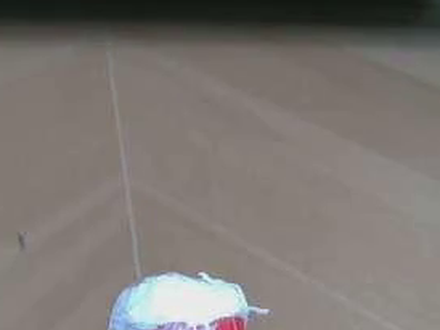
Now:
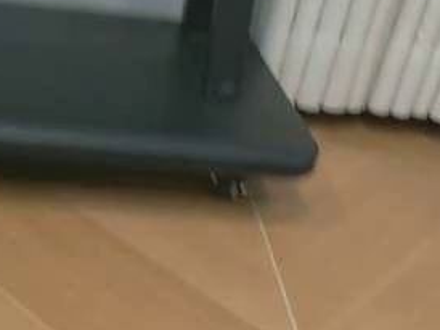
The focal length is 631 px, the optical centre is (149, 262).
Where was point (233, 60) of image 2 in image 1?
out of view
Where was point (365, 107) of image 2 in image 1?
out of view
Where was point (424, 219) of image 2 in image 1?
out of view
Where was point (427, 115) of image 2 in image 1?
out of view
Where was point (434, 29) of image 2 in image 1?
out of view
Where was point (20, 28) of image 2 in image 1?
out of view
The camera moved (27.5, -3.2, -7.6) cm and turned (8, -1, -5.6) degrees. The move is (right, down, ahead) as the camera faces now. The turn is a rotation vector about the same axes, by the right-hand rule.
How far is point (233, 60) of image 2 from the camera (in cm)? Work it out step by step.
In image 1: out of view, so can't triangulate
Depth: about 59.1 cm
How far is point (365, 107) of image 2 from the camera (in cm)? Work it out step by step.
In image 1: out of view, so can't triangulate
Depth: about 80.2 cm
